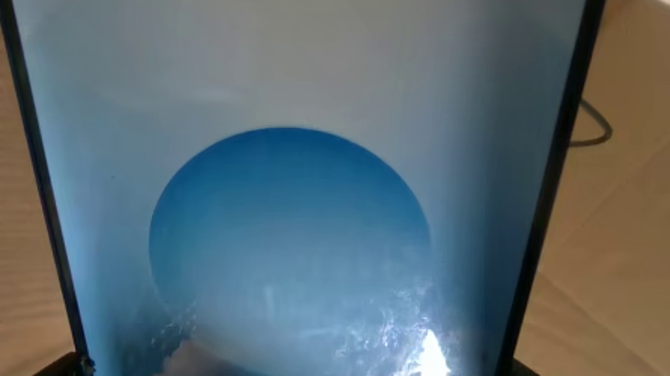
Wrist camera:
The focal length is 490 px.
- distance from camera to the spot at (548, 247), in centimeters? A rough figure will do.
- 78 centimeters from the camera.
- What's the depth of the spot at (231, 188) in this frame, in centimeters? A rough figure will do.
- Approximately 7 centimeters.
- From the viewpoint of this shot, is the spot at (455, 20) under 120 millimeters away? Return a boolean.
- true
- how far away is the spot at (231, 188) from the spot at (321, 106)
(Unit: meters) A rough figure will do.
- 0.02 meters or so.
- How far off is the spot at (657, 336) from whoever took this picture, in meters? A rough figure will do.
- Close to 0.71 meters.
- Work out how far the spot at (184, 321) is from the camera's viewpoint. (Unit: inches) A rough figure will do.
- Looks like 3 inches.
